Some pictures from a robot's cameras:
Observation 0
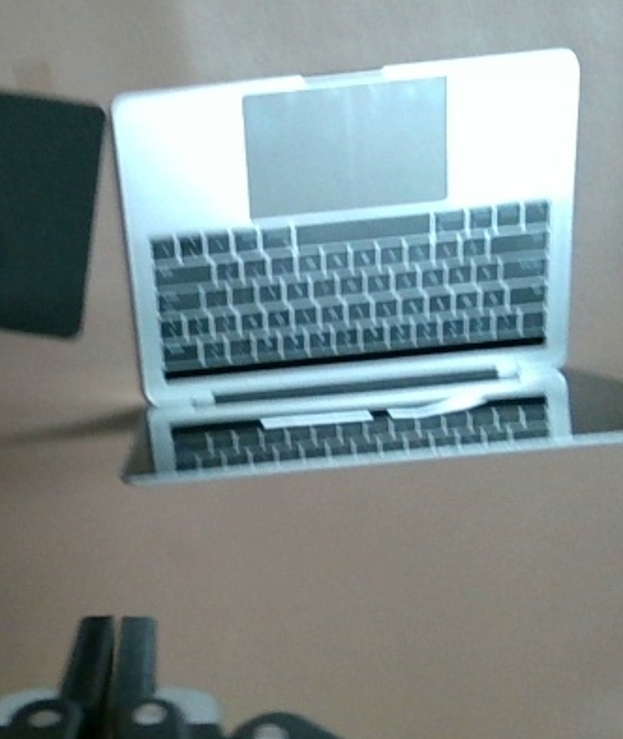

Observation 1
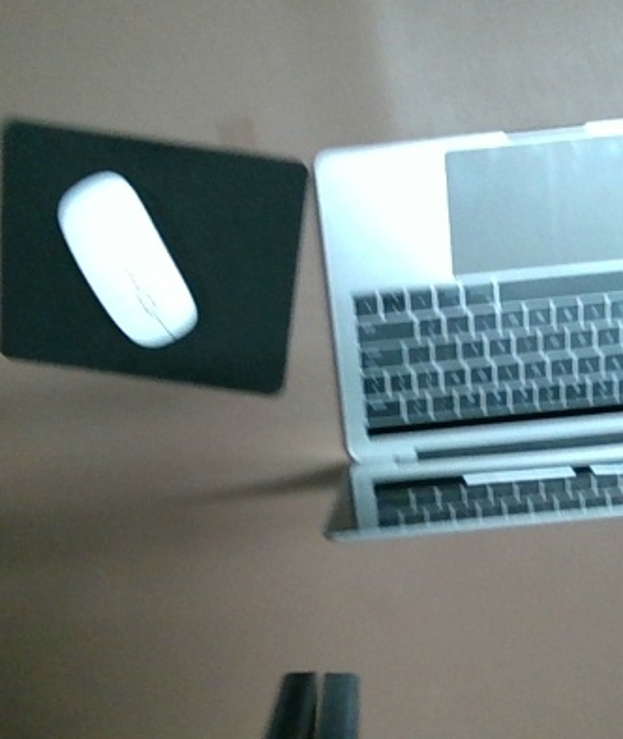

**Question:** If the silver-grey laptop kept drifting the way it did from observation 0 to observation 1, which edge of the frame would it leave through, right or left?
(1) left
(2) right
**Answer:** 2

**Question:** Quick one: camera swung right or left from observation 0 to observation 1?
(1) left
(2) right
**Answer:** 1

